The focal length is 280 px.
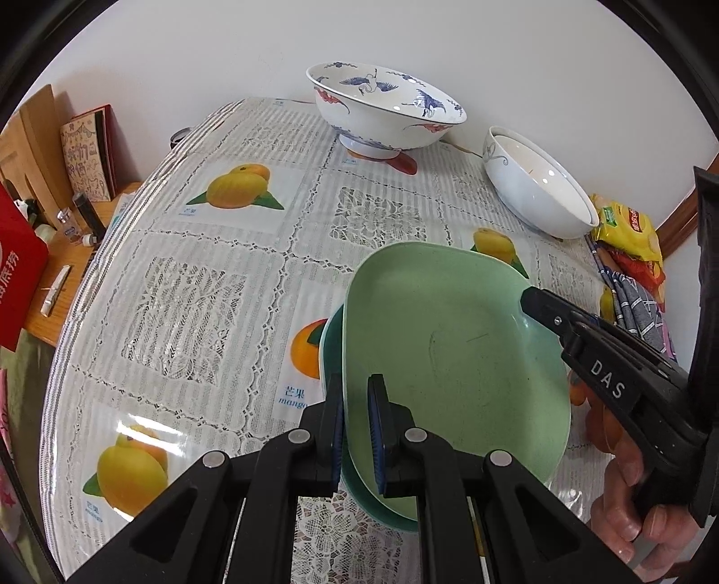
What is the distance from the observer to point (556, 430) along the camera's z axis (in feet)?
0.424

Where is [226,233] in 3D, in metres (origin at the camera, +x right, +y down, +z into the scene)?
(-0.098, -0.060, 0.188)

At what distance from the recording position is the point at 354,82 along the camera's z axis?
26.5 centimetres

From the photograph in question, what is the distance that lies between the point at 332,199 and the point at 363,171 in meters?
0.062

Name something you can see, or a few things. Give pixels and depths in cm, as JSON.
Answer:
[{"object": "teal plate", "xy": [330, 341], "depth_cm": 13.5}, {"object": "green plate", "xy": [454, 359], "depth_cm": 16.1}, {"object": "fruit-print tablecloth", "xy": [193, 305], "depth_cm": 15.9}]

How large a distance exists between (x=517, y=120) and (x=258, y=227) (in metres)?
0.416

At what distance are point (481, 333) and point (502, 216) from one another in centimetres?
19.5

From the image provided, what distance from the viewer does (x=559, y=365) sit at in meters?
0.147

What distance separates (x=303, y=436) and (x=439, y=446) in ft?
0.131

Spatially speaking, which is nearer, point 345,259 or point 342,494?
point 342,494

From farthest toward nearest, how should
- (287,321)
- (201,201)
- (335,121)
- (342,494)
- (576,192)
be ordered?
(576,192)
(335,121)
(201,201)
(287,321)
(342,494)

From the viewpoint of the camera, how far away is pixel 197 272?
16.9cm

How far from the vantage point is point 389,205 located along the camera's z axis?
0.240 metres

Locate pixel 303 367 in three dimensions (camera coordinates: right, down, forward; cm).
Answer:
(-3.1, 3.2, 16.0)

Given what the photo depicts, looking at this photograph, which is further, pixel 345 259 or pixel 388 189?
pixel 388 189

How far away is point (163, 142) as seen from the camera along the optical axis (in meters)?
0.351

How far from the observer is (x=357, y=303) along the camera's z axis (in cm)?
14.6

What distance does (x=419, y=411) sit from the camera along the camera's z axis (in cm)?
14.2
